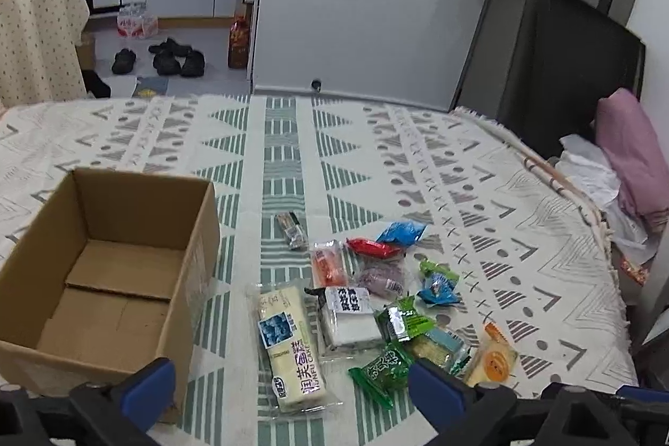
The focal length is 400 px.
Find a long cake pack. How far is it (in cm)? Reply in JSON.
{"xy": [291, 344], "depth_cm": 32.5}
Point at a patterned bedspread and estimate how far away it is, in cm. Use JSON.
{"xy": [457, 167], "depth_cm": 58.3}
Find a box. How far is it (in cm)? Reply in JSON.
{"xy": [99, 280], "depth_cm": 36.4}
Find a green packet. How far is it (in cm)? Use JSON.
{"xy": [379, 373], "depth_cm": 31.3}
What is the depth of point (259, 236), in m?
0.448
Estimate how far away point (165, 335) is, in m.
0.236
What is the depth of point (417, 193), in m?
0.532
